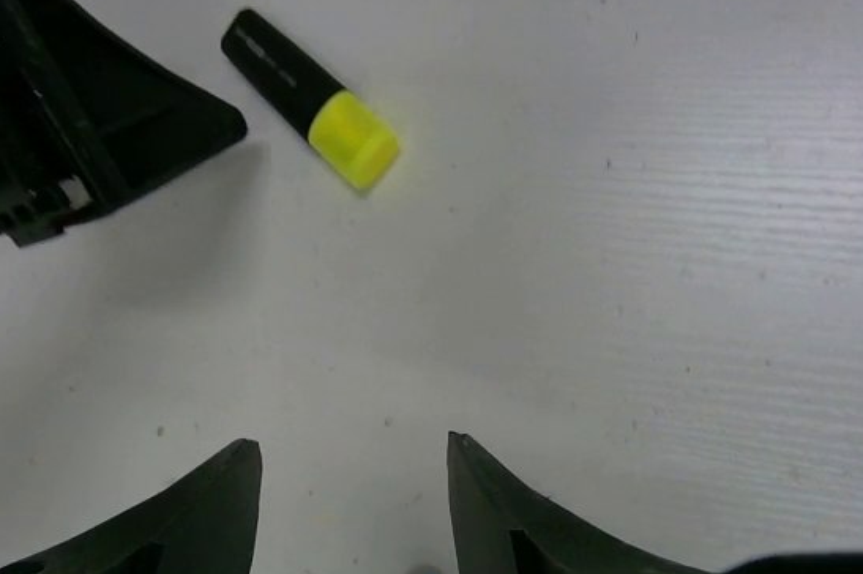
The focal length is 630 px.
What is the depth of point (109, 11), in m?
0.33
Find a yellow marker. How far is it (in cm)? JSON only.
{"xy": [328, 115], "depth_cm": 25.0}
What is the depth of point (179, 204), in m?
0.31
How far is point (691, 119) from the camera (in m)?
0.21
